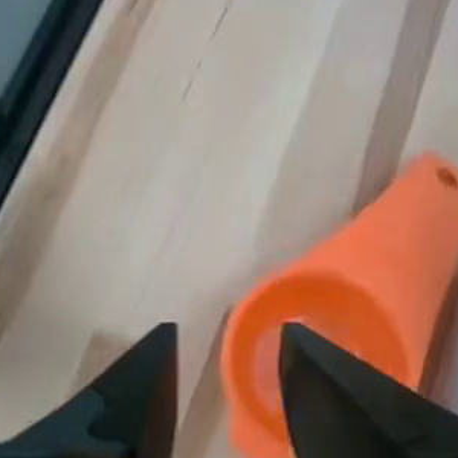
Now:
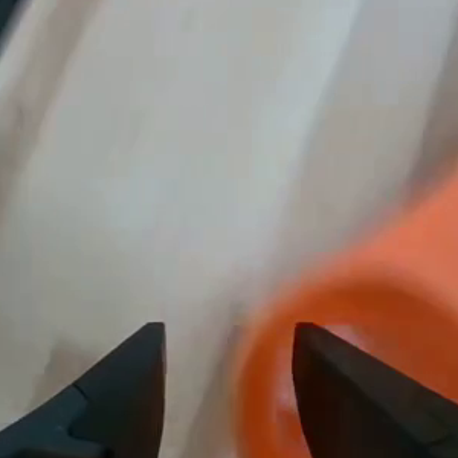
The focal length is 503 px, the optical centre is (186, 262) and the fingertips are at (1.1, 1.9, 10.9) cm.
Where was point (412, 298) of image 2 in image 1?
[345, 290]
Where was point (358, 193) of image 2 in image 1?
[312, 215]
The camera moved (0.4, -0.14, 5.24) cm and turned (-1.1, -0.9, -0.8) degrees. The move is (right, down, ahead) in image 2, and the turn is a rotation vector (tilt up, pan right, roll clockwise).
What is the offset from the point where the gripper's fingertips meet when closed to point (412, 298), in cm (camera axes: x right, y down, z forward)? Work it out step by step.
In image 1: (345, 290)
Lens distortion: small
Corrected for the turn = (345, 290) rotated by (1.1, 0.9, 0.8) degrees = (353, 283)
Shift in x = 353 - 412 = -59 px
Pixels from centre = 353 - 186 = 167 px
Depth = (focal length * move right - pixels from centre * move ahead) / shift = (503 * 0.4 - 167 * 5.24) / (-59) = (201.2 - 875.08) / (-59) = -673.88 / (-59) = 11.4 cm
Right of the camera = (x - centre x) * depth / focal length = (412 - 186) * 11.4 / 503 = 5.1 cm
Down from the camera = (y - centre y) * depth / focal length = (298 - 262) * 11.4 / 503 = 0.8 cm
Offset = (right, down, depth) - fingertips = (5.1, 0.8, 11.4) - (1.1, 1.9, 10.9) = (4.0, -1.1, 0.5) cm
Is that point where the fingertips would close? maybe
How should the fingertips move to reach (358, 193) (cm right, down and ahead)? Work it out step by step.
In image 1: (312, 215)
Lens distortion: small
Corrected for the turn = (312, 215) rotated by (1.1, 0.9, 0.8) degrees = (321, 207)
Shift in x = 321 - 358 = -37 px
Pixels from centre = 321 - 186 = 135 px
Depth = (focal length * move right - pixels from centre * move ahead) / shift = (503 * 0.4 - 135 * 5.24) / (-37) = (201.2 - 707.4) / (-37) = -506.2 / (-37) = 13.7 cm
Right of the camera = (x - centre x) * depth / focal length = (358 - 186) * 13.7 / 503 = 4.7 cm
Down from the camera = (y - centre y) * depth / focal length = (193 - 262) * 13.7 / 503 = -1.9 cm
Offset = (right, down, depth) - fingertips = (4.7, -1.9, 13.7) - (1.1, 1.9, 10.9) = (3.6, -3.8, 2.8) cm
Is that point where the fingertips would close? no
